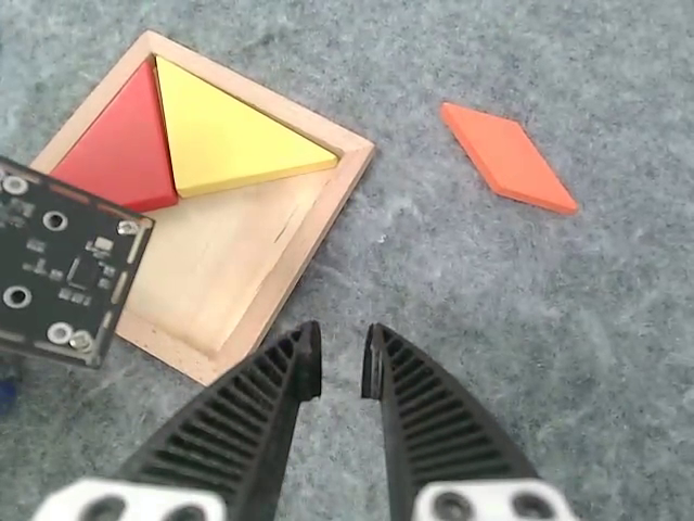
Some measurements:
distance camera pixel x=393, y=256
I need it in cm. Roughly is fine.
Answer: 21
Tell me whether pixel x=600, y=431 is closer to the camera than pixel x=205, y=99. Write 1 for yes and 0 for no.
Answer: 1
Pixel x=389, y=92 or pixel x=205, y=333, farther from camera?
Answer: pixel x=389, y=92
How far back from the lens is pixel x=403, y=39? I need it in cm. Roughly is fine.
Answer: 25
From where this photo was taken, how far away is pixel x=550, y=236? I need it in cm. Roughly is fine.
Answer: 22
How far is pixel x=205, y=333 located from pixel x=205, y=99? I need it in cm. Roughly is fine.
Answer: 10
